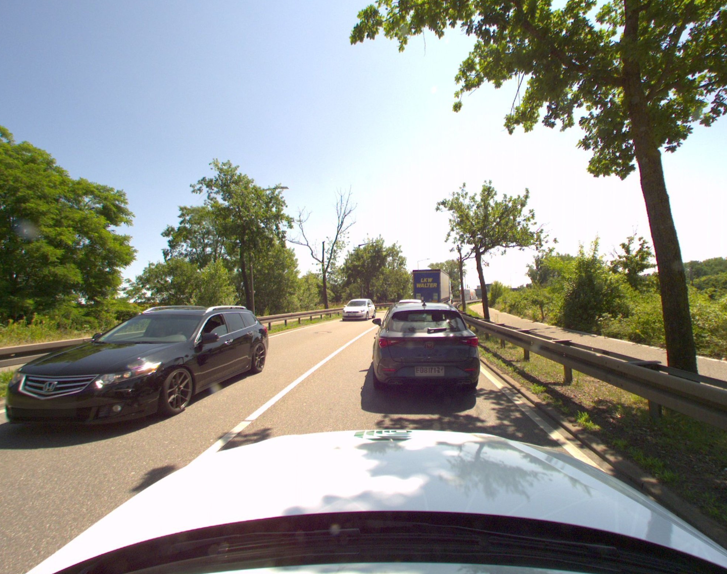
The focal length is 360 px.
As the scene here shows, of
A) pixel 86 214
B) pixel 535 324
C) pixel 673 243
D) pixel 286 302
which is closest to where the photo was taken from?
pixel 673 243

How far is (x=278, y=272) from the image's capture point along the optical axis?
29269 millimetres

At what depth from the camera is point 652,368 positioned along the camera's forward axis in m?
3.72

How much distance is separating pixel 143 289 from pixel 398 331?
32154 millimetres

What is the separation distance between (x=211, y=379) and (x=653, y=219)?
658cm

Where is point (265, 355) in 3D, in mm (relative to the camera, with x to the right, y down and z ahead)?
(-2119, 1487, 7870)

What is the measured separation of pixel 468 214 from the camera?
14232mm

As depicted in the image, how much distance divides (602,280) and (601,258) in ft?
2.57

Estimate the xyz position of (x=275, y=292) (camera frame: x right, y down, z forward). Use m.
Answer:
(-7.09, 0.46, 29.54)

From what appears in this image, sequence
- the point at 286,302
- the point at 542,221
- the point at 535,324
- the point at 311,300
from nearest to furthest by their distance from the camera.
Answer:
1. the point at 542,221
2. the point at 535,324
3. the point at 286,302
4. the point at 311,300

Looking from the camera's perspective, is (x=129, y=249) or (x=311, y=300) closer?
(x=129, y=249)

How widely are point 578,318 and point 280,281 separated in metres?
23.1

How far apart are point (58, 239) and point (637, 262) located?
92.0 ft

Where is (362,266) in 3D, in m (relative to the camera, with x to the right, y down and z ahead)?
(0.04, -2.20, 38.92)

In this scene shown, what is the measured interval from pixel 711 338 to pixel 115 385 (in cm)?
1070

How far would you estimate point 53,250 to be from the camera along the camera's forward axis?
18.1 metres

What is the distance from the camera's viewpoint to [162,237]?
40.7m

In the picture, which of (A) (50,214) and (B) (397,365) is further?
(A) (50,214)

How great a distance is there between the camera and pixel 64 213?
19.9 m

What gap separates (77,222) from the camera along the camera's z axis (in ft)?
70.4

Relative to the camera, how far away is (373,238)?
128 feet

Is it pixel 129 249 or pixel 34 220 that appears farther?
pixel 129 249

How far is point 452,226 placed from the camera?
47.7ft
